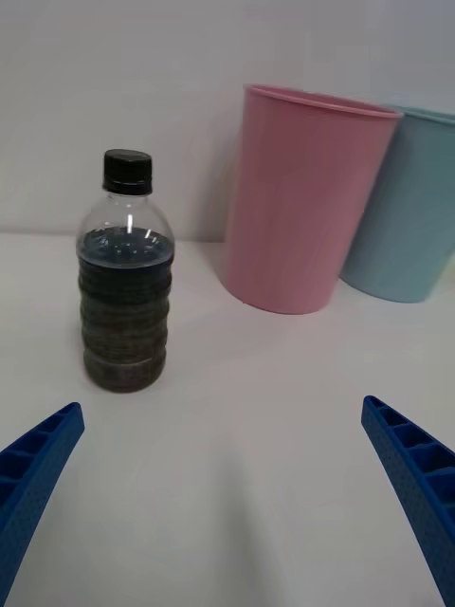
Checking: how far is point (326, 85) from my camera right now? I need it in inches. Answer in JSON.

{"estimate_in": 18.9}

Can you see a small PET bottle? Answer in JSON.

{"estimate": true}

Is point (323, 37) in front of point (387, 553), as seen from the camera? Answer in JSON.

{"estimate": false}

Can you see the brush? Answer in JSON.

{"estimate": false}

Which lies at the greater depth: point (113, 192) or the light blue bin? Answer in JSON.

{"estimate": "light blue bin"}

